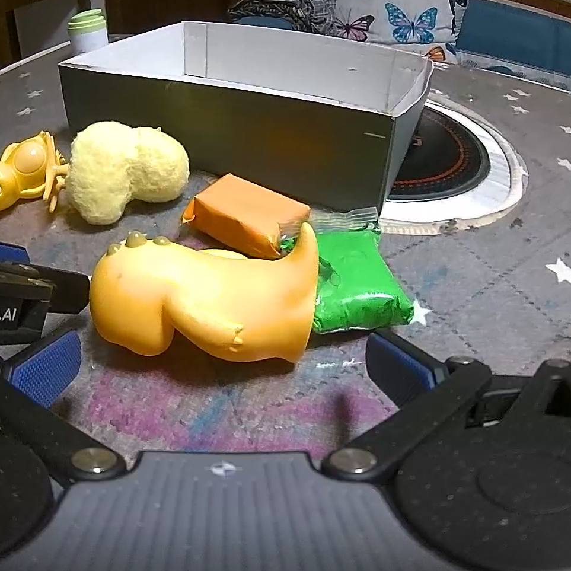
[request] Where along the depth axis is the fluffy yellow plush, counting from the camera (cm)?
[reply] 25.9 cm.
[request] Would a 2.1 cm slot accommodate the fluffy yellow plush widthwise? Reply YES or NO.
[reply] NO.
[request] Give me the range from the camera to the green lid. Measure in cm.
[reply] 61.8 cm.
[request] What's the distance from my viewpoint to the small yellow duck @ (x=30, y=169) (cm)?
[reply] 29.0 cm.
